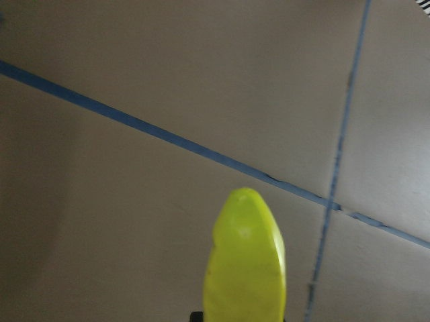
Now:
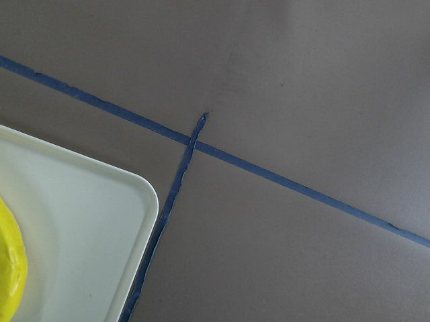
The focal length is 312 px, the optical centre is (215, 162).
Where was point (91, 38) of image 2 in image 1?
out of view
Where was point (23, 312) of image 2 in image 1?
out of view
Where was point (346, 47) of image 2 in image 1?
out of view
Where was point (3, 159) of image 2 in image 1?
out of view
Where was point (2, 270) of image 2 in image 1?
out of view
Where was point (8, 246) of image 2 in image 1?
out of view
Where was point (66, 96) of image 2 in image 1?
out of view
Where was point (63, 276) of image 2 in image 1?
out of view
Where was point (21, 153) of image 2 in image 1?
out of view
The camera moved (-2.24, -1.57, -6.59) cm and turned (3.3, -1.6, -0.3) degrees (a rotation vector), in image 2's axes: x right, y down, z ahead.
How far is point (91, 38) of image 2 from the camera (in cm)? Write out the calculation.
Match in image 1: out of view, so can't triangulate
Estimated depth ≈ 31.8 cm
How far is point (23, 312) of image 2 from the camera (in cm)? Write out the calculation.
Match in image 1: out of view, so can't triangulate
Estimated depth ≈ 28.1 cm
